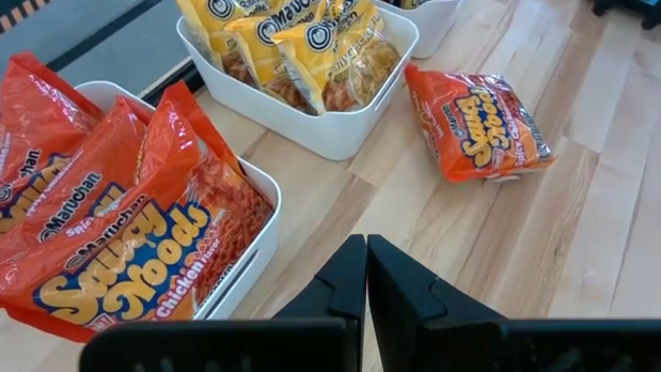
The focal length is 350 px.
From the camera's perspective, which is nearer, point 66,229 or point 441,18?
point 66,229

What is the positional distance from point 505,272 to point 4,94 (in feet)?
1.30

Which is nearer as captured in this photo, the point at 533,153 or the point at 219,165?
the point at 219,165

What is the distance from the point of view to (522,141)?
0.32 metres

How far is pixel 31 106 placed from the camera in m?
0.23

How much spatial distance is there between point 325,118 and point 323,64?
0.148 feet

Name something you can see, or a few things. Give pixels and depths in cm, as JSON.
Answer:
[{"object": "red packets", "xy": [117, 230], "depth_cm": 17.9}]

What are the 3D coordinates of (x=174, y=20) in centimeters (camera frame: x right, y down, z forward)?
(-76.0, -80.5, 168.9)

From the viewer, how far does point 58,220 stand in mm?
203

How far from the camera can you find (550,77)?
1.398 feet

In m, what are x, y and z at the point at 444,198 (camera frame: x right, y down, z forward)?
(0.110, 0.012, 0.333)

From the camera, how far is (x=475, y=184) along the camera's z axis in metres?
0.34

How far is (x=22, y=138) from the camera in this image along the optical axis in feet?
0.73

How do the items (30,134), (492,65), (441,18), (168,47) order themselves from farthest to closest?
1. (168,47)
2. (492,65)
3. (441,18)
4. (30,134)

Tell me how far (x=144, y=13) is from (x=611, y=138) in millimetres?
1975

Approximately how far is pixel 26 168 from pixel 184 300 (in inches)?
5.26

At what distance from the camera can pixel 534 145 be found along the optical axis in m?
0.32

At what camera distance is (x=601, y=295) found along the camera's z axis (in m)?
0.29
